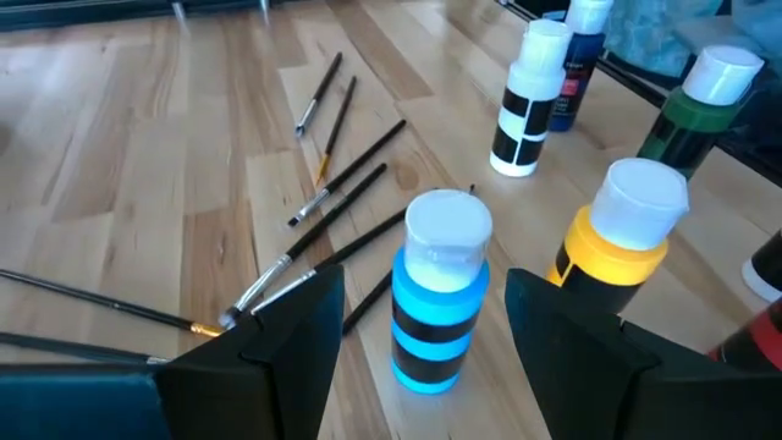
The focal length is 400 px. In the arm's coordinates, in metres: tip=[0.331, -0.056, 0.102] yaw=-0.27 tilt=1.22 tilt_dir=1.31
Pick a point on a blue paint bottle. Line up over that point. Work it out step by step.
Blue paint bottle: at (441, 293)
Going straight down, the gripper lands at: (424, 433)
Error right in the picture ≈ 0.006 m
Error up in the picture ≈ 0.013 m
Picture right, in the arm's axes = (cos(yaw), sin(yaw)) = (cos(-0.27), sin(-0.27)) = (0.964, -0.267)
Picture up, in the arm's axes = (-sin(yaw), cos(yaw)) = (0.267, 0.964)
Move = error right × picture right + error up × picture up = 0.006 × (0.964, -0.267) + 0.013 × (0.267, 0.964) = (0.009, 0.011) m
New position = tip + move = (0.331, -0.056) + (0.009, 0.011) = (0.340, -0.045) m
Distance to move = √(0.009² + 0.011²) = 0.014 m
Already lined up (within 0.02 m)? 0.014 < 0.02, so yes
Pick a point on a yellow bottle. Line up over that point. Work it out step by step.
Yellow bottle: at (622, 238)
Going straight down, the gripper lands at: (424, 433)
Error right in the picture ≈ 0.070 m
Error up in the picture ≈ 0.031 m
Picture right, in the arm's axes = (cos(yaw), sin(yaw)) = (cos(-0.27), sin(-0.27)) = (0.964, -0.267)
Picture up, in the arm's axes = (-sin(yaw), cos(yaw)) = (0.267, 0.964)
Move = error right × picture right + error up × picture up = 0.070 × (0.964, -0.267) + 0.031 × (0.267, 0.964) = (0.076, 0.011) m
New position = tip + move = (0.331, -0.056) + (0.076, 0.011) = (0.407, -0.045) m
Distance to move = √(0.076² + 0.011²) = 0.077 m
Already lined up (within 0.02 m)? 0.077 ≥ 0.02, so no
